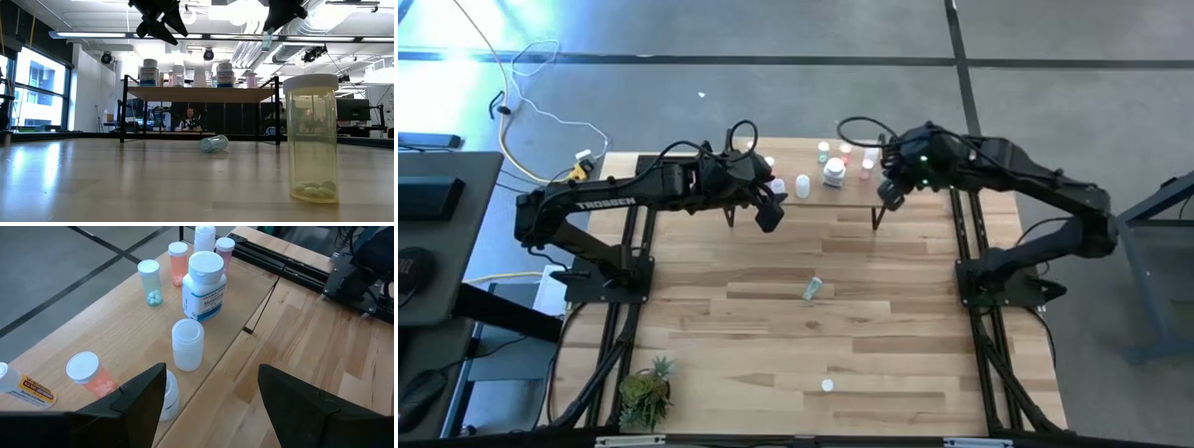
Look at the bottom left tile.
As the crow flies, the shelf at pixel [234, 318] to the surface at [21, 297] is 197 cm.
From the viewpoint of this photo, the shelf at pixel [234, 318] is 28 cm away.
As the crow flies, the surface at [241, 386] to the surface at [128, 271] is 171 cm.
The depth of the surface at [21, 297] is 157 cm.
